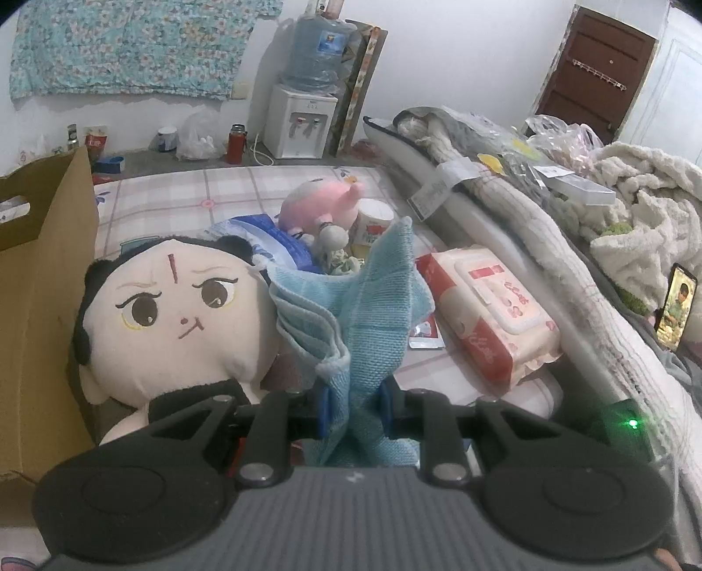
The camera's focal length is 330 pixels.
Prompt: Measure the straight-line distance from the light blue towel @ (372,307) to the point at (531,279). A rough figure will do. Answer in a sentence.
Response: I'd say 327 millimeters.

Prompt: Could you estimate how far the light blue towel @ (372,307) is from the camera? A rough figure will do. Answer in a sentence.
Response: I'd estimate 124 millimeters.

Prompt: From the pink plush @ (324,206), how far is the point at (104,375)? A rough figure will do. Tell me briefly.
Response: Best guess: 269 millimeters.

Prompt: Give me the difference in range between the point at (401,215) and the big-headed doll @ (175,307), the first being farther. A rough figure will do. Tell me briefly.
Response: Around 357 millimeters deeper.

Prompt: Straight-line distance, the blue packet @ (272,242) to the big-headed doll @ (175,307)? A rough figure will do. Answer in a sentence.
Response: They're about 148 millimeters apart.

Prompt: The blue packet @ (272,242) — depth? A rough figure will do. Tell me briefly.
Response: 299 millimeters from the camera.

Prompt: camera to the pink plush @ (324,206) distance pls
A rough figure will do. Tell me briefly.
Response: Estimated at 343 millimeters.

